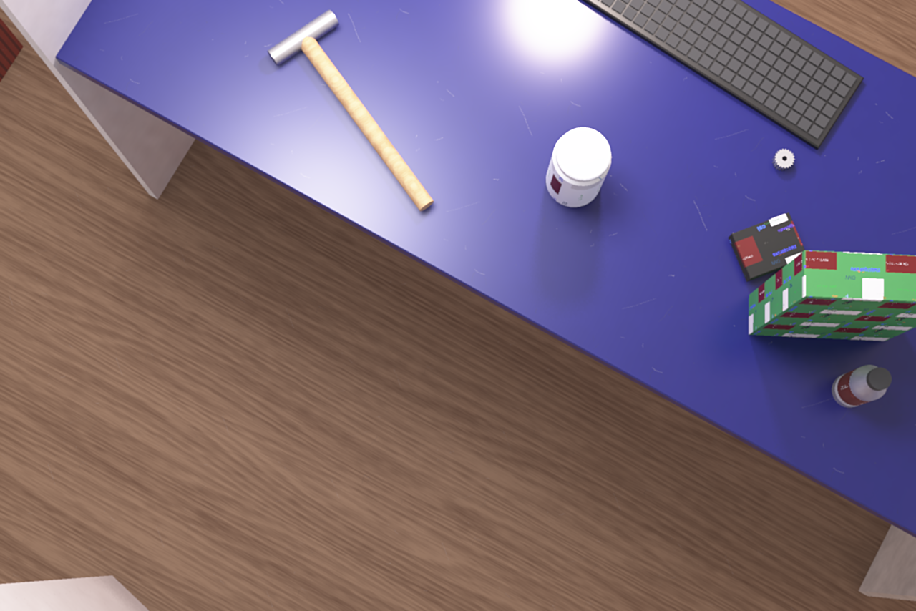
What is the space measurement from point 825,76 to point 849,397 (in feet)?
1.575

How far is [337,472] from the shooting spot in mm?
2781

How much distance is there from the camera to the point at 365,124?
203.3 centimetres

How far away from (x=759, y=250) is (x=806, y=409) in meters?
0.237

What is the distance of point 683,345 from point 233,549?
1.142m

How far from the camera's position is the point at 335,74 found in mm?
2046

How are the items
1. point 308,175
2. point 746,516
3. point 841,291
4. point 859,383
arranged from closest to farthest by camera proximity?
point 841,291
point 859,383
point 308,175
point 746,516

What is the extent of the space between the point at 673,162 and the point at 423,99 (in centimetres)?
37.9

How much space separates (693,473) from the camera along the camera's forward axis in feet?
9.164

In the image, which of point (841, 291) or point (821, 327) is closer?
point (841, 291)

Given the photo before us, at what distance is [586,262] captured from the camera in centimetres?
202.9

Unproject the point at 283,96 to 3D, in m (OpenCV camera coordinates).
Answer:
(-0.256, -0.306, 2.064)

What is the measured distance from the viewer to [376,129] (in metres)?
2.033

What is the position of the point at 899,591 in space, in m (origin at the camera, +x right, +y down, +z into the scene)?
(0.794, 0.515, 2.529)

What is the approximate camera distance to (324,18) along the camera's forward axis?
2.058 meters

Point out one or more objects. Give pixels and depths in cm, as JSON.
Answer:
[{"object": "keyboard", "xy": [745, 59], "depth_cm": 207.2}, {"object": "hammer", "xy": [349, 100], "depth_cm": 203.8}]

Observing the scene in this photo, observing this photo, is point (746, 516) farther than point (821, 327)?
Yes

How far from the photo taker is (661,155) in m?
2.059
